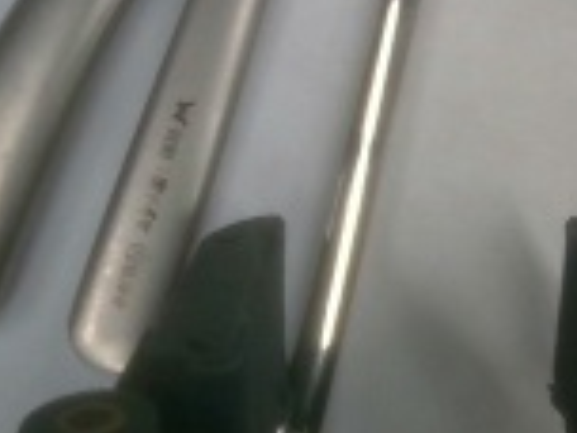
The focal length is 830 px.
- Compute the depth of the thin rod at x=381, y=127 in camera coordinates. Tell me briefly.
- Maybe 11.7 cm.
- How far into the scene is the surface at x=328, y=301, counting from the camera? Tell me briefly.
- Approximately 11.6 cm.
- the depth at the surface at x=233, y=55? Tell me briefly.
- 11.7 cm from the camera.
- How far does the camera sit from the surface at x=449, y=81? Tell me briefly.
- 11.7 cm from the camera.
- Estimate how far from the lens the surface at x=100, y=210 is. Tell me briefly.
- Somewhere near 12.0 cm.
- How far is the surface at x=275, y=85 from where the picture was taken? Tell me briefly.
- 11.9 cm, roughly.
